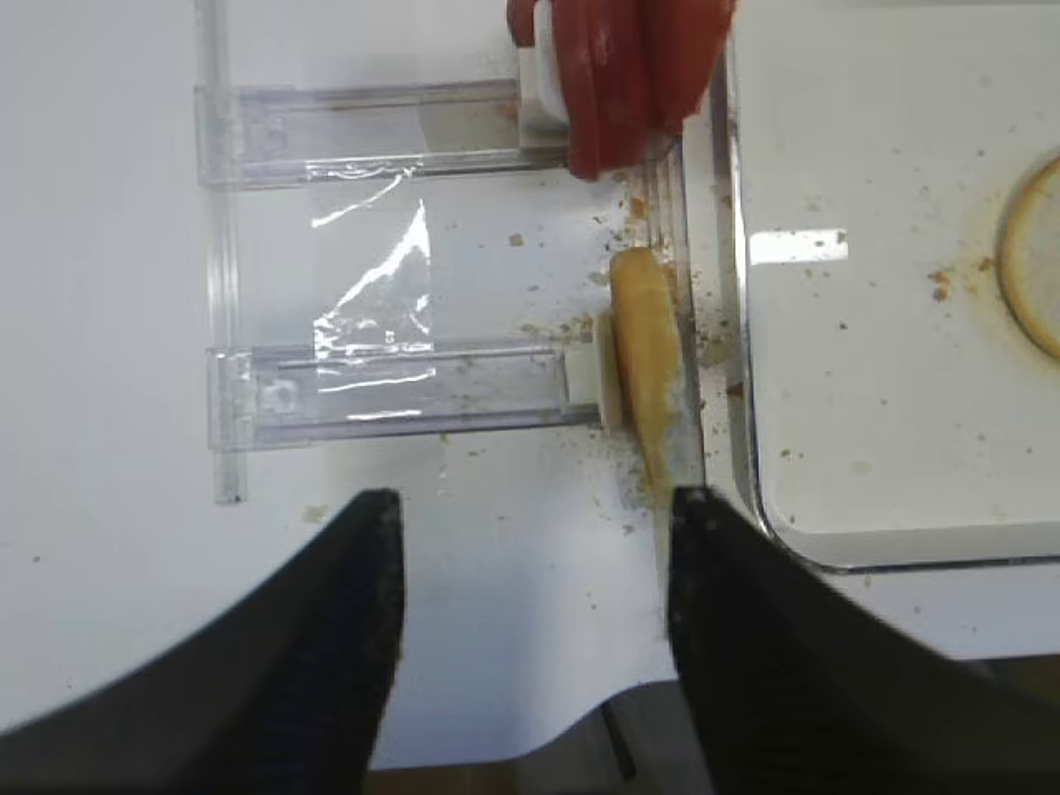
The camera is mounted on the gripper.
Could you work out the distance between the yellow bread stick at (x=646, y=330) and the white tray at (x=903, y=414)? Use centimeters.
Estimated: 13.8 cm.
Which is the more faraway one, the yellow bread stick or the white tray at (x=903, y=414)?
The white tray is the farther one.
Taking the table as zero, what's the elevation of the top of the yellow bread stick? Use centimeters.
It reaches 8.8 cm.
